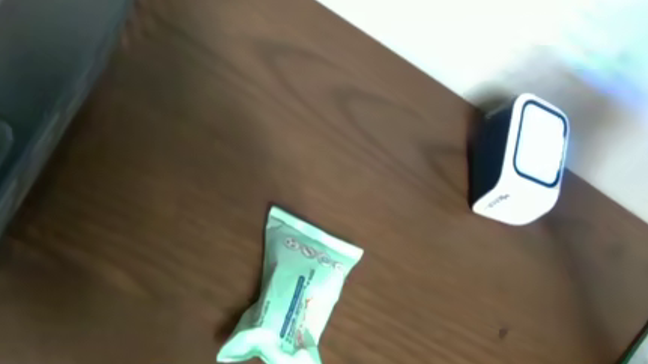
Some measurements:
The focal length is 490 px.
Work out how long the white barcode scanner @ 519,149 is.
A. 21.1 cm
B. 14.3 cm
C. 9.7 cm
B. 14.3 cm
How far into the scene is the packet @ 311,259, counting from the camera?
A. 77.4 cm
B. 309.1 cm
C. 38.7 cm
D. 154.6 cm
C. 38.7 cm
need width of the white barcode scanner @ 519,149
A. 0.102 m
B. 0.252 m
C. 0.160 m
A. 0.102 m
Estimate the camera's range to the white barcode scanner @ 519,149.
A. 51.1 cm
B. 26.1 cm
A. 51.1 cm
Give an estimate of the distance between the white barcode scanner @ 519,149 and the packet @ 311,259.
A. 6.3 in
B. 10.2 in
B. 10.2 in
